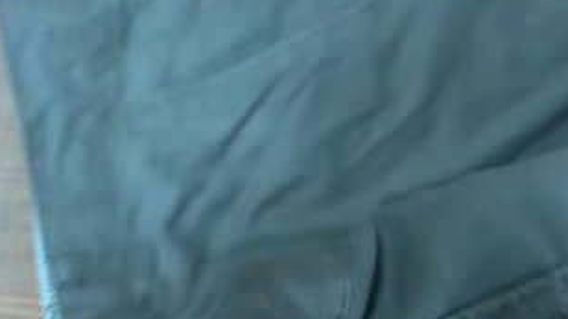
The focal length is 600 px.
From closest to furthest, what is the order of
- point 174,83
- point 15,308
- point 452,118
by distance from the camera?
point 15,308 < point 174,83 < point 452,118

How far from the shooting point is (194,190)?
29.5 cm

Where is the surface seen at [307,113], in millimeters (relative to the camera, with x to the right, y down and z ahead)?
(12, -24, 312)

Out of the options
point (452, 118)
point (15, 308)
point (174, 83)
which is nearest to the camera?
point (15, 308)

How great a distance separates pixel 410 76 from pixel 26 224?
8.20 inches

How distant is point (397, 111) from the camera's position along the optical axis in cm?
32.4

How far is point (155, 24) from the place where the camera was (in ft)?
0.976

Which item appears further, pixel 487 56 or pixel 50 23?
pixel 487 56

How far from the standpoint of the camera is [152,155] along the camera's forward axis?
11.47 inches

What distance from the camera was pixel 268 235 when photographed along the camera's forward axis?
0.301 m

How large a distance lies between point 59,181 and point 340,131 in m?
0.141

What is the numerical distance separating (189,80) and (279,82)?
0.046 meters

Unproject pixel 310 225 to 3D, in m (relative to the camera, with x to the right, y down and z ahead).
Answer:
(0.014, 0.034, 0.306)

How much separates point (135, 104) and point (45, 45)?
50mm

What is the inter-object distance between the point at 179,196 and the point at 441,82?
15.6cm

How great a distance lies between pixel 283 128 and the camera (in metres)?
0.308

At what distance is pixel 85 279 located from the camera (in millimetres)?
279

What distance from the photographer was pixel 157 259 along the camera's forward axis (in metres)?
0.287

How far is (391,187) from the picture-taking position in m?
0.318

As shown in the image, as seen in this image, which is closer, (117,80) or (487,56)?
(117,80)

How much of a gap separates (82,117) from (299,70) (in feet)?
0.363

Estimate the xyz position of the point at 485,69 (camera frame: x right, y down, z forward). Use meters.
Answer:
(0.115, -0.051, 0.339)
